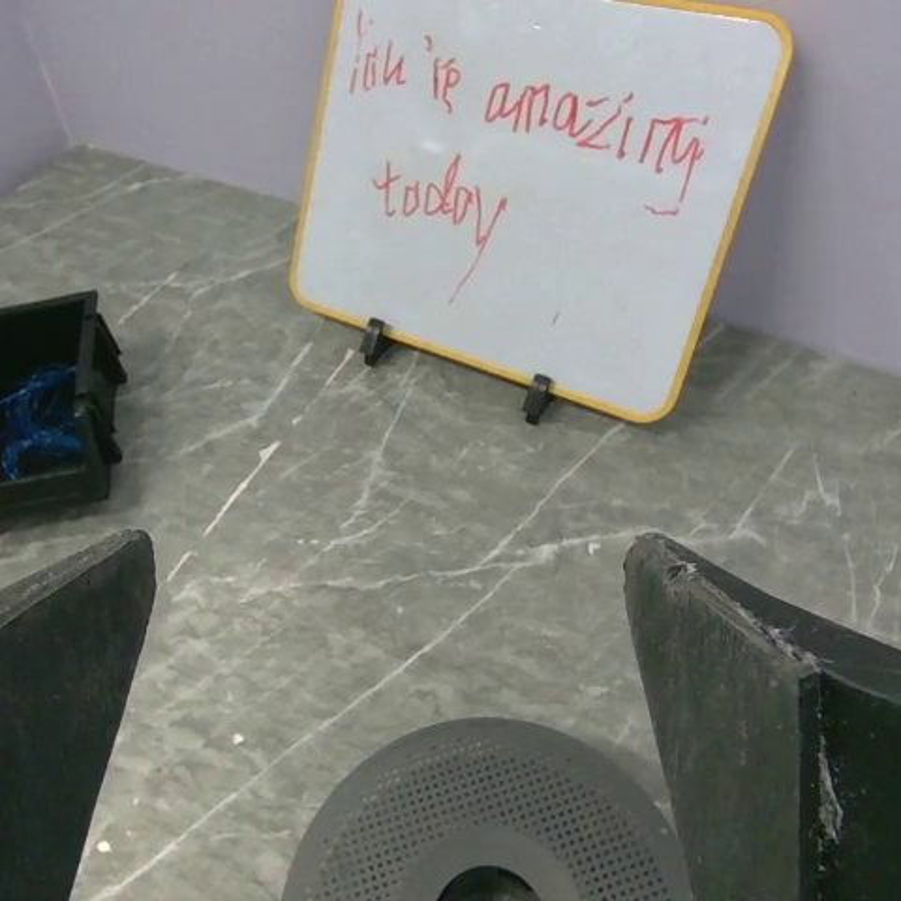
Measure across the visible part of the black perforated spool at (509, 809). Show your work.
True span ≈ 16.8 cm
Endpoints: (320, 809), (657, 809)
Apparent span = 657 - 320 = 337 px
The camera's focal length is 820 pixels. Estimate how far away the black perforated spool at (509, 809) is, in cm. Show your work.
Distance from the camera = focal length · true span / apparent span = 820 · 16.8 / 337 = 40.9 cm
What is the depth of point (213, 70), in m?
0.803
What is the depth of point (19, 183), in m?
0.961
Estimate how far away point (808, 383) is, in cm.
64.4
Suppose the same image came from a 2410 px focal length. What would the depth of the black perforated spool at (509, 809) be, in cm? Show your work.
Distance from the camera = focal length · true span / apparent span = 2410 · 16.8 / 337 = 120.1 cm
